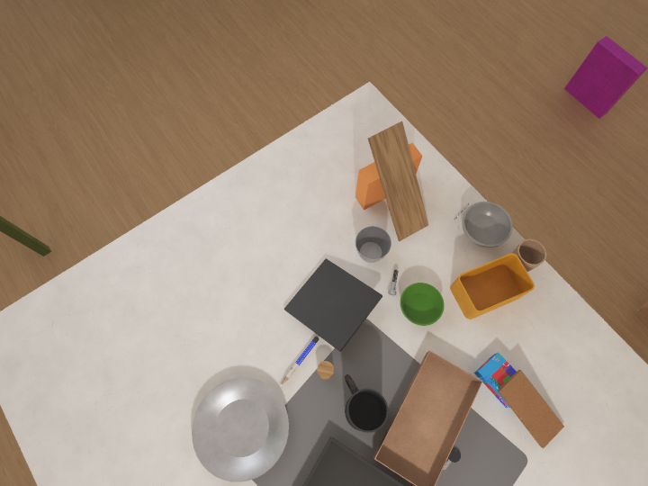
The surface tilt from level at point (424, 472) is 0 degrees.
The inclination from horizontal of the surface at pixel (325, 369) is 0 degrees.
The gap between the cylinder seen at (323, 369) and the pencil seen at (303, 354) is 32 millimetres.
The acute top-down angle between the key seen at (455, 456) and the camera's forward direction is 24 degrees.
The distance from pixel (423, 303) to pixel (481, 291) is 130 millimetres.
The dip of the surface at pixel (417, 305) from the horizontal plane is 0 degrees.
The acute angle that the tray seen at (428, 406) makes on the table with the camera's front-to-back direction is 32 degrees.
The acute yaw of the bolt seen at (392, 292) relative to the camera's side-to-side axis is 77 degrees.
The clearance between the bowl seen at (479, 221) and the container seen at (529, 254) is 24 millimetres.
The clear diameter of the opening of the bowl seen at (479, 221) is 101 millimetres.
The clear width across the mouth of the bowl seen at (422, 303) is 85 millimetres.
